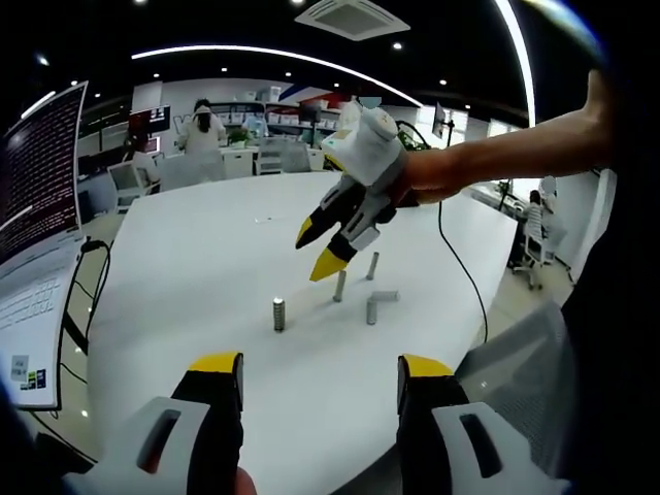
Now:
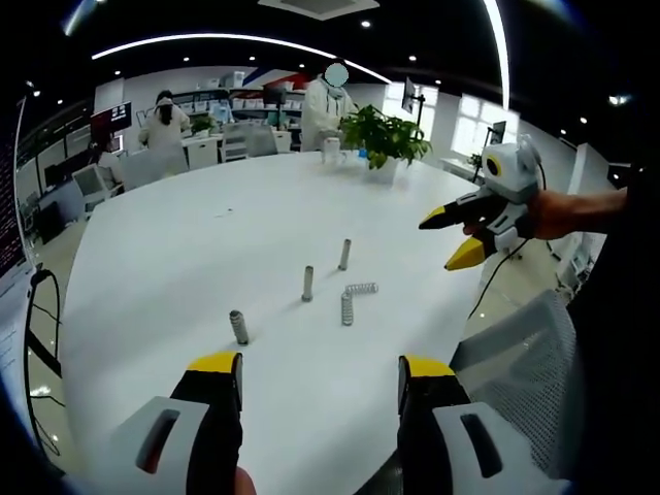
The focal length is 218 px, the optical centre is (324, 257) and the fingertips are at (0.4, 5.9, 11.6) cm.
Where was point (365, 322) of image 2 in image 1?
[387, 324]
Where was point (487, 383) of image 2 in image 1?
[489, 387]
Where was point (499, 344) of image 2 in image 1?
[502, 352]
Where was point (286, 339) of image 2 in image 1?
[316, 331]
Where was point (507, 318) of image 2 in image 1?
[510, 328]
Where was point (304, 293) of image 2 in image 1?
[336, 294]
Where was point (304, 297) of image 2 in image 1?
[335, 298]
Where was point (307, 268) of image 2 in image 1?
[341, 272]
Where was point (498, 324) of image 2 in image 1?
[501, 334]
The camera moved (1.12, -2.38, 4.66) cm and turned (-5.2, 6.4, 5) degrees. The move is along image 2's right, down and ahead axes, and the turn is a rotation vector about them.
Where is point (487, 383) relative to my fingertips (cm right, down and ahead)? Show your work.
In image 1: (489, 387)
Lens distortion: too large to triangulate
Depth by eye ≈ 19.6 cm
Right of the camera ≈ 22.0 cm
Down from the camera ≈ 17.0 cm
From the fingertips = (right, down, depth) - fingertips = (22.0, 17.0, 19.6) - (0.4, 5.9, 11.6) = (21.6, 11.1, 8.0) cm
Between the fingers? no
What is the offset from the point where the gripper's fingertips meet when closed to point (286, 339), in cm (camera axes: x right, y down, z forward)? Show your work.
In image 1: (316, 331)
Lens distortion: too large to triangulate
Depth by eye ≈ 26.1 cm
Right of the camera ≈ -4.9 cm
Down from the camera ≈ 10.5 cm
From the fingertips = (right, down, depth) - fingertips = (-4.9, 10.5, 26.1) - (0.4, 5.9, 11.6) = (-5.3, 4.6, 14.5) cm
Between the fingers? no
